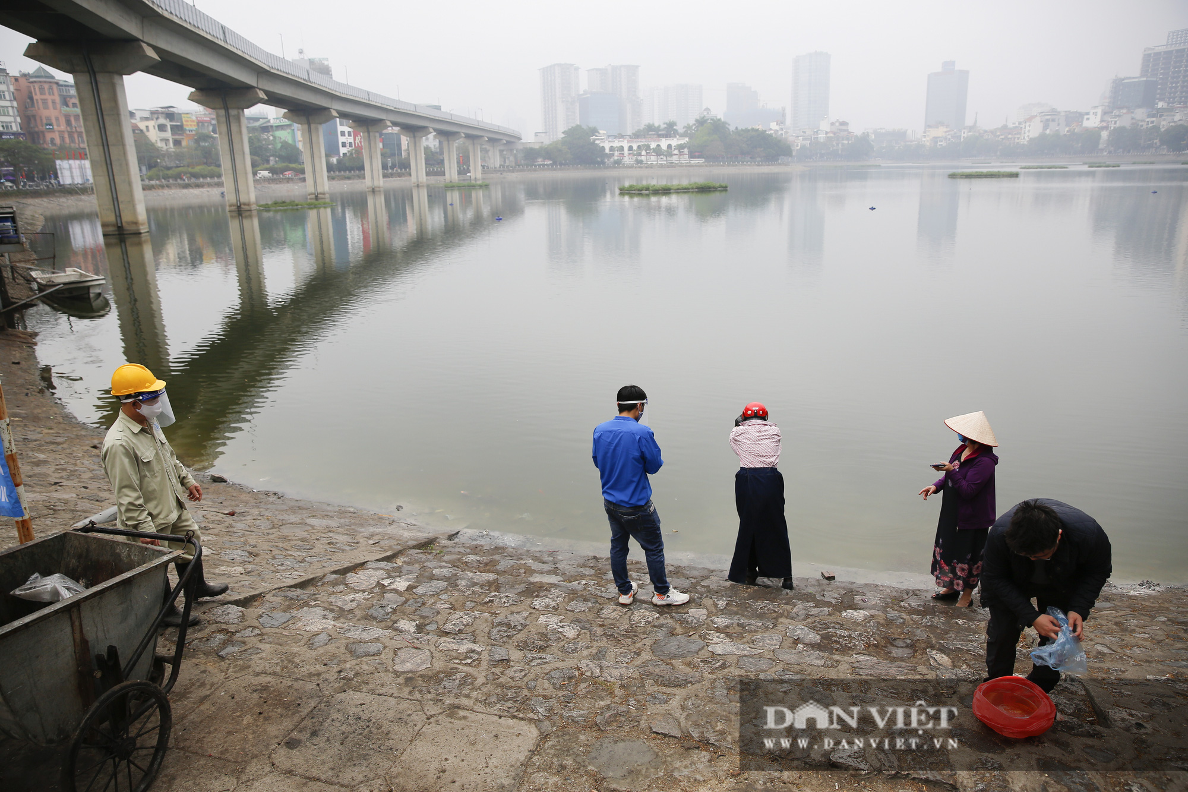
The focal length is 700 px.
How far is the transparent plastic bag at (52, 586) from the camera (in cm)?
337.9
